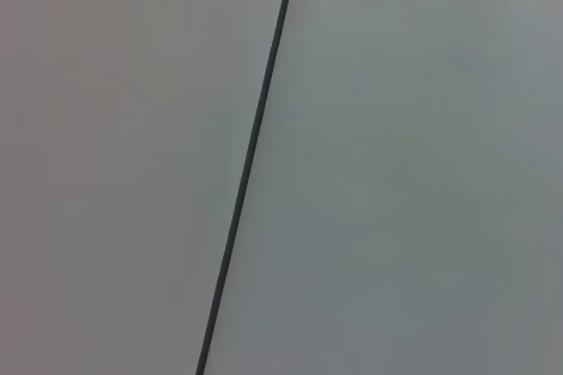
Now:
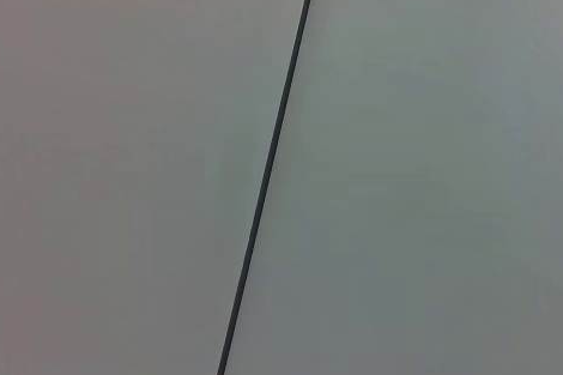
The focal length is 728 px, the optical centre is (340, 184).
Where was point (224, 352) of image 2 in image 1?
[205, 344]
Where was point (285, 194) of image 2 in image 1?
[271, 172]
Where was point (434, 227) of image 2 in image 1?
[433, 206]
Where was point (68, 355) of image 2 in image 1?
[29, 350]
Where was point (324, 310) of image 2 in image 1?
[314, 298]
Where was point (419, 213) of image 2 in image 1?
[417, 191]
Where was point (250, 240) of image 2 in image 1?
[233, 221]
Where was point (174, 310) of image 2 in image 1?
[148, 299]
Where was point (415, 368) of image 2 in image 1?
[413, 359]
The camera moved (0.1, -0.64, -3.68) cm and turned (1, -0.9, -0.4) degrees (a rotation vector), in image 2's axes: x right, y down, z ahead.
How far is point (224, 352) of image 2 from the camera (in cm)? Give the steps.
Same point in image 1: (205, 344)
Lens distortion: small
Corrected for the turn = (205, 344) rotated by (-1, 0.9, 0.4) degrees = (215, 356)
Disparity in x = 215 - 224 = -9 px, too small to triangulate
Estimated depth: about 42.1 cm
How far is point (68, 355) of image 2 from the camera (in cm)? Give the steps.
Same point in image 1: (29, 350)
Lens distortion: small
Corrected for the turn = (29, 350) rotated by (-1, 0.9, 0.4) degrees = (40, 360)
Disparity in x = 40 - 68 = -28 px
Pixels from centre = 40 - 340 = -300 px
Depth = (focal length * move right - pixels from centre * move ahead) / disparity = (728 * 0.1 - (-300) * (-3.68)) / (-28) = (72.8 - 1104) / (-28) = -1031.2 / (-28) = 36.8 cm
